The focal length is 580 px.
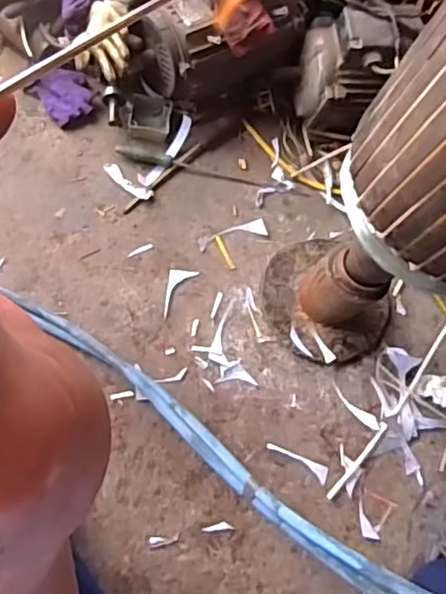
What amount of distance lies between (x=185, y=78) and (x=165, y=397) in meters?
0.50

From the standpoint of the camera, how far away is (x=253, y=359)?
0.95 meters

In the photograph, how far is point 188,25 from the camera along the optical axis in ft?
2.89

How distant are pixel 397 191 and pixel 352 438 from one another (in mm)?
506

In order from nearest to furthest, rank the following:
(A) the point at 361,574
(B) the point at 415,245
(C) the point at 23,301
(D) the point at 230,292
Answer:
(B) the point at 415,245 → (A) the point at 361,574 → (C) the point at 23,301 → (D) the point at 230,292

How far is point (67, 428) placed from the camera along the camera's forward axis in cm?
10.4

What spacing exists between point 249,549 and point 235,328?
1.009 feet

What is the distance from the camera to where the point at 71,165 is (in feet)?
3.17

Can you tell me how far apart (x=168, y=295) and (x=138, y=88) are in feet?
1.29

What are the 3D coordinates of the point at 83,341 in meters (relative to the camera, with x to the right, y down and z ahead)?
(-0.212, 0.063, 0.861)

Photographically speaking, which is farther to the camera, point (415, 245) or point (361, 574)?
point (361, 574)

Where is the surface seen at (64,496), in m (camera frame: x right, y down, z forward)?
(-0.031, 0.038, 0.114)

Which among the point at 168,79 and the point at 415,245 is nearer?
the point at 415,245

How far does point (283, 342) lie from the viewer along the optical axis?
95.8 centimetres

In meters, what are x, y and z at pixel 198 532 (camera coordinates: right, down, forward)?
(-0.043, 0.318, 0.859)

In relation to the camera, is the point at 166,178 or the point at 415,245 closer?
the point at 415,245

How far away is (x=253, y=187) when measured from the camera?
1036mm

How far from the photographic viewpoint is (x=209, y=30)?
2.941 ft

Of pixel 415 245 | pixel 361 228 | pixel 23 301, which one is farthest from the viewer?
pixel 23 301

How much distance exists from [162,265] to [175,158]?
196 mm

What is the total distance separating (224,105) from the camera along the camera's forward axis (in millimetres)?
1041

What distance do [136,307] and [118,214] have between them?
0.16 m

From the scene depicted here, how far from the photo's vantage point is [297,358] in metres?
0.96
